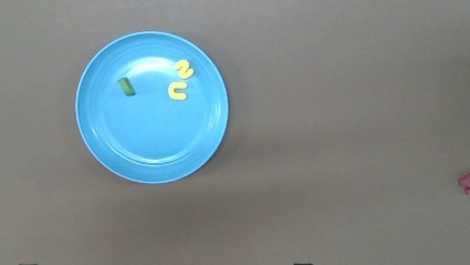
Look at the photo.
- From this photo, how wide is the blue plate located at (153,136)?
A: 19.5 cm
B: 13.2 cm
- A
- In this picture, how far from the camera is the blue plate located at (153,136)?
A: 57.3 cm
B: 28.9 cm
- A
